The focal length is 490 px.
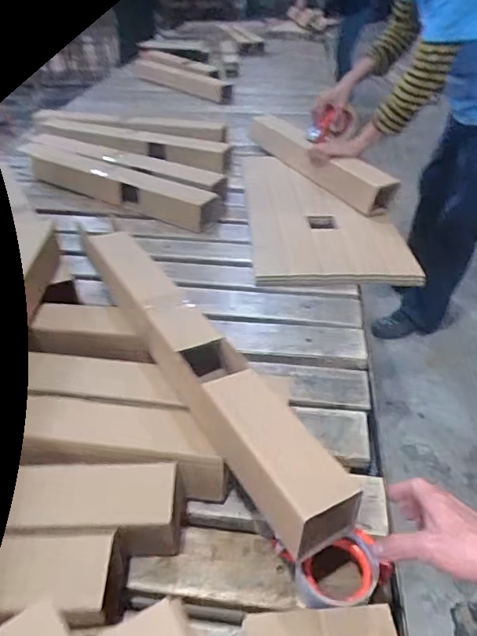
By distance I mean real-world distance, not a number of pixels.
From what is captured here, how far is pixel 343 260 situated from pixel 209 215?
347 mm

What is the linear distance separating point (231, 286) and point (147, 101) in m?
1.30

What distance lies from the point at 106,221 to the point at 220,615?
92.6 cm

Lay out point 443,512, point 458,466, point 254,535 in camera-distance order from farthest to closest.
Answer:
point 458,466
point 254,535
point 443,512

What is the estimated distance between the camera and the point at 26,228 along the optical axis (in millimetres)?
1094

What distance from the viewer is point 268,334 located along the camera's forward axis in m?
0.87

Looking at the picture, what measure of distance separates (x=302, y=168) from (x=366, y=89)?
0.949 feet

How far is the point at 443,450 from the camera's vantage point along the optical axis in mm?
1339

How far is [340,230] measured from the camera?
1.16m

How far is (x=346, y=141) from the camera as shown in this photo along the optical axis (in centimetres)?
126.4

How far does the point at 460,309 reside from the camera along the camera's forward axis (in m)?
1.81

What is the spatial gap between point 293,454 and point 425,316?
4.592 ft

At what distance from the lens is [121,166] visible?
1.28m

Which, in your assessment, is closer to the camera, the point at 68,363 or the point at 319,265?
the point at 68,363

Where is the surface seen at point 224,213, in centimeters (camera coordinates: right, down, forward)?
(-3.5, -26.4, 123.9)

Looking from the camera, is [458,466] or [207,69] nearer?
[458,466]

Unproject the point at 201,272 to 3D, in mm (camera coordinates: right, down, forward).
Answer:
(-79, -95, 1031)

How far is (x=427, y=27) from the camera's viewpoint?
107.8 cm

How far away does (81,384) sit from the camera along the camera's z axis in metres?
0.67

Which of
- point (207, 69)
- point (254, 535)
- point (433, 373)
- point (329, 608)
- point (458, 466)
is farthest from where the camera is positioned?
point (207, 69)

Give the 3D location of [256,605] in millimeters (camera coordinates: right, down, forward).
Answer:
(20, 308, 522)

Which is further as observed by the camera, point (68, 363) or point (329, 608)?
point (68, 363)

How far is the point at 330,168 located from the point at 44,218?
736 millimetres
